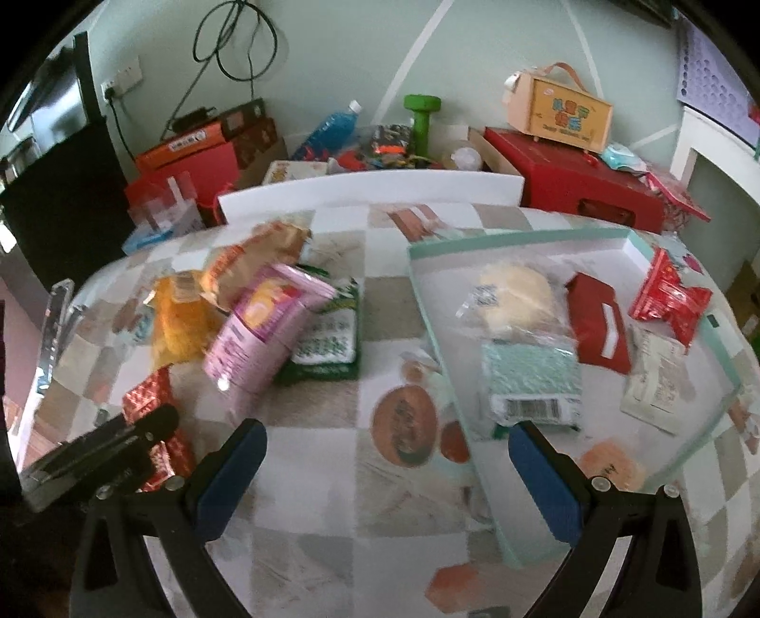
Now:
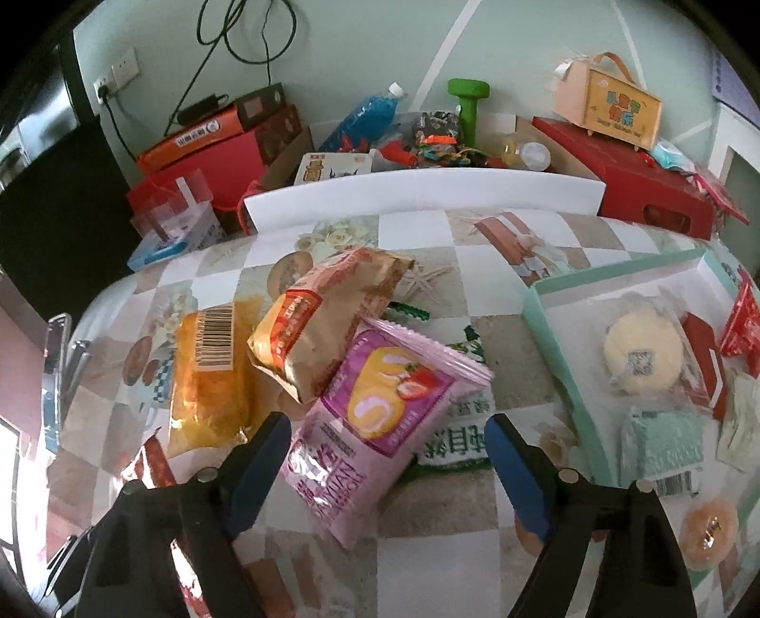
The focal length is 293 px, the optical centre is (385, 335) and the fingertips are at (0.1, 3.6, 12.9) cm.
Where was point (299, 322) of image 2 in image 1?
[228, 263]
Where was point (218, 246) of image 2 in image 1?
[196, 233]
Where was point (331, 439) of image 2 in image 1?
[233, 332]
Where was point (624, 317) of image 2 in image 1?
[488, 267]
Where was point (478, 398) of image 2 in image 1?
[342, 320]
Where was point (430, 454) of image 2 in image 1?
[301, 354]
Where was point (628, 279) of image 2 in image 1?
[521, 250]
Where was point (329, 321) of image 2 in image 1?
[247, 264]
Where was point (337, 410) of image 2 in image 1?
[240, 314]
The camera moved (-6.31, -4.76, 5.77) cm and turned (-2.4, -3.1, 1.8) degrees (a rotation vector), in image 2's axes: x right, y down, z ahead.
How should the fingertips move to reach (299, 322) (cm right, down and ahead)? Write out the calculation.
Match in image 1: (228, 263)
Lens distortion: too large to triangulate
Depth by eye ≈ 12.0 cm
Right of the camera = (x - centre x) × depth / focal length = (299 - 385) × 12.0 / 293 = -3.5 cm
Down from the camera = (y - centre y) × depth / focal length = (322 - 335) × 12.0 / 293 = -0.5 cm
From the fingertips = (right, down, depth) - fingertips = (-3.5, -0.5, 12.0) - (0.1, 3.6, 12.9) = (-3.6, -4.1, -0.9) cm
Would the fingertips close on that exact spot? no
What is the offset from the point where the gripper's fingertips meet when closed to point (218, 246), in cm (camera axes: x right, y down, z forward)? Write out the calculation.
Match in image 1: (196, 233)
Lens distortion: too large to triangulate
Depth by eye ≈ 27.0 cm
Right of the camera ≈ -18.0 cm
Down from the camera ≈ -9.7 cm
From the fingertips = (right, down, depth) - fingertips = (-18.0, -9.7, 27.0) - (0.1, 3.6, 12.9) = (-18.1, -13.3, 14.1) cm
Would the fingertips close on that exact spot? no
